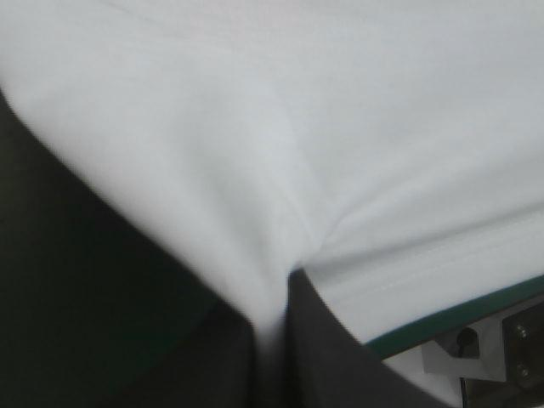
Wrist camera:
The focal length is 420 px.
Given the spot at pixel (268, 354) and the spot at pixel (225, 369), return the one farther from the camera.
spot at pixel (268, 354)
the depth at the spot at pixel (298, 345) (inches)? No need to be exact. Leave out the unit.
3
Is the gap between the camera and the spot at pixel (231, 307) smaller than 5.6 inches?
yes
At what distance from the camera does the spot at pixel (172, 357) appear (inches)? No need to be exact. Leave out the unit.
3
How far away does the spot at pixel (262, 348) sit from the point where this was shot (inches)? No need to be exact. Leave out the unit.
4
Less than 4.5 inches between the lens and the spot at pixel (268, 325)?
yes
